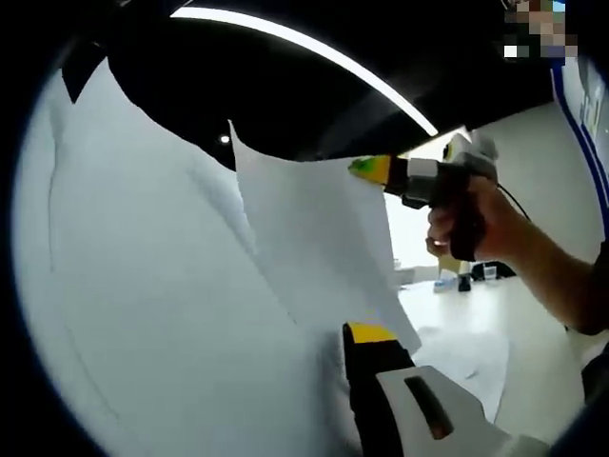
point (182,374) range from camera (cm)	4.8
